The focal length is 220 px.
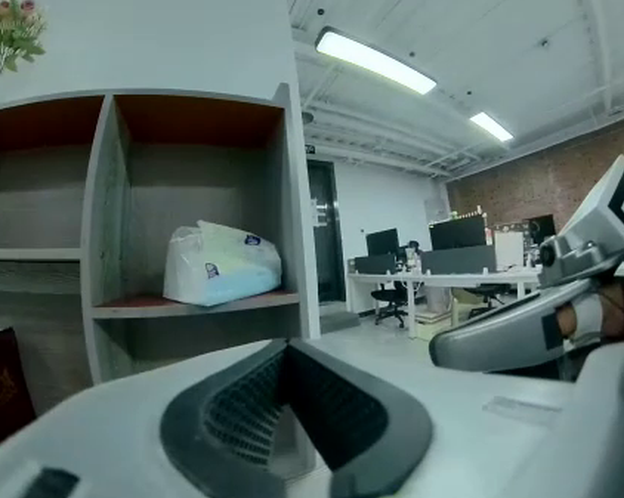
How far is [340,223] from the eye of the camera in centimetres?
378.6

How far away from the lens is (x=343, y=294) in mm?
3721

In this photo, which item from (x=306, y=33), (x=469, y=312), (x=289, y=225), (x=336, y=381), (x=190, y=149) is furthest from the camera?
(x=469, y=312)

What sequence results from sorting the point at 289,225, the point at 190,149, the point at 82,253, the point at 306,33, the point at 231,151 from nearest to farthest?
the point at 82,253, the point at 289,225, the point at 190,149, the point at 231,151, the point at 306,33

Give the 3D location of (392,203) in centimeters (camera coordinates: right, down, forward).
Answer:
(159.0, -88.1, 428.0)

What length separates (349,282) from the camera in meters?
3.605

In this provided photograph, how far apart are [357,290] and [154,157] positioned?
11.526 ft

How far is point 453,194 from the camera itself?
4.585 meters

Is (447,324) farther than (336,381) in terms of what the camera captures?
Yes

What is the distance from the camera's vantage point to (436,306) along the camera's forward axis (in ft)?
8.209

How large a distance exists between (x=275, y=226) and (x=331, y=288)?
3408 mm

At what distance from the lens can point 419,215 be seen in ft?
14.919

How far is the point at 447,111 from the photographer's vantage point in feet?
8.120

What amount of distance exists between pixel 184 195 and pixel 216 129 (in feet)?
0.409

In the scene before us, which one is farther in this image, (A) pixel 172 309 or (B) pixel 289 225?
(B) pixel 289 225

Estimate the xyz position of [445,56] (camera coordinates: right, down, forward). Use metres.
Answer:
(1.375, -1.820, 1.612)

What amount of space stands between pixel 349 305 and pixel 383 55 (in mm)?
3198

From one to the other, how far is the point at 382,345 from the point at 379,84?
112.32 inches

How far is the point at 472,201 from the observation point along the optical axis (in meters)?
4.255

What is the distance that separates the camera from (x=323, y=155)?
12.265 feet

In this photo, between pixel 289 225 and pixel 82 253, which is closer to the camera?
pixel 82 253

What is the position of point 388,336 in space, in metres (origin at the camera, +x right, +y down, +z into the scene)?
(0.935, 1.057, 2.624)

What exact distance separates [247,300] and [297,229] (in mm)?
108
